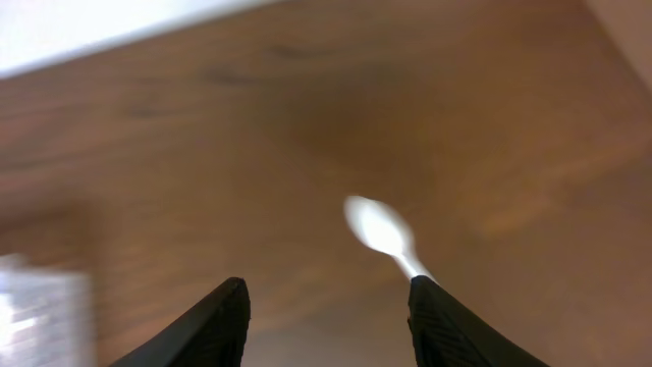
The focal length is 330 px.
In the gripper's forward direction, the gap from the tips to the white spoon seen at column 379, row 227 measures 20 cm.
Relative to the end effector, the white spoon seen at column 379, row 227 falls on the right.
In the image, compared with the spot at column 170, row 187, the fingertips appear lower.
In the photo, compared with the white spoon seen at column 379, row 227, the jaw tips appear lower.
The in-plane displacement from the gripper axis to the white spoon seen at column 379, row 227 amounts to 5 cm to the right and 10 cm down.
